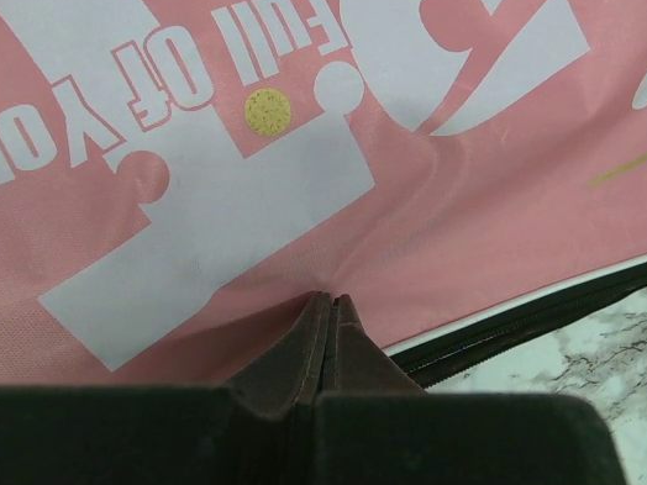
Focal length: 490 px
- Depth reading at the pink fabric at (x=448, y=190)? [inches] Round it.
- Around 6 inches.
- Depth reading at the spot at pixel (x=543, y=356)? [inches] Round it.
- Around 8 inches.
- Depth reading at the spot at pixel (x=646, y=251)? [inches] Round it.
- Around 8 inches.
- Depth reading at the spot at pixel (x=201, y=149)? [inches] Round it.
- Around 6 inches.
